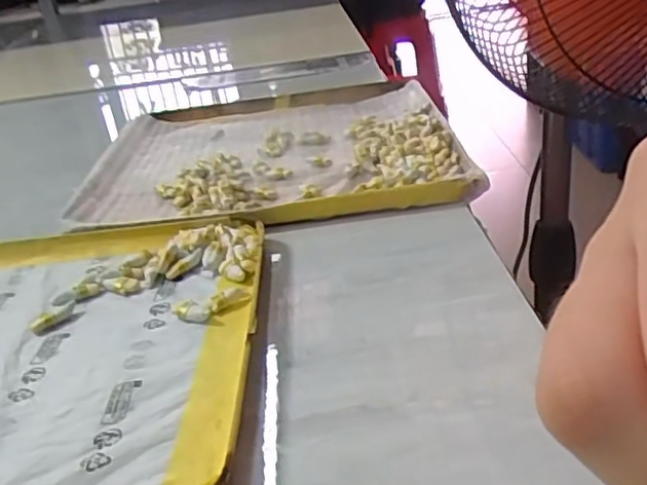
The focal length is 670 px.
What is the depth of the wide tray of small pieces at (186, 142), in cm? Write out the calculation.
Edge pixels: (87, 174), (450, 126)
Actual size ≈ 26.0 cm
Apparent size = sqrt((450 - 87)^2 + (174 - 126)^2) = 366 px
Distance from the camera = focal length * actual size / apparent size = 670 * 26.0 / 366 = 47.6 cm
